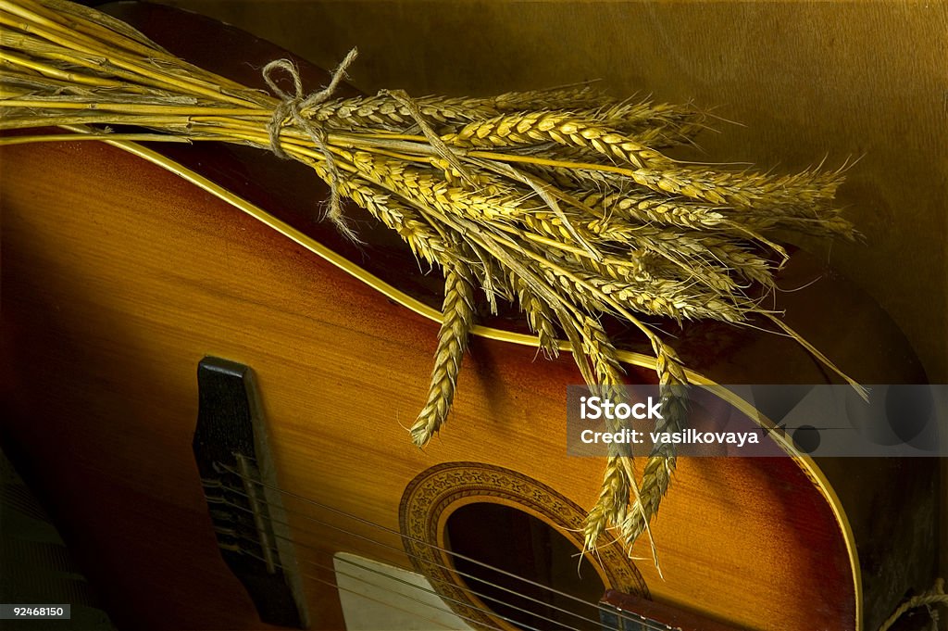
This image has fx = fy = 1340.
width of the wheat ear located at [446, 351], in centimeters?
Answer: About 1.3 centimetres
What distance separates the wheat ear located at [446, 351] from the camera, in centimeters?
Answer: About 66.5 centimetres
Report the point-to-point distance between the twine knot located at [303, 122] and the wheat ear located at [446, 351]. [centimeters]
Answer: About 13.5 centimetres
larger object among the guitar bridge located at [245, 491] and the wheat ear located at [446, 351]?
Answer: The guitar bridge
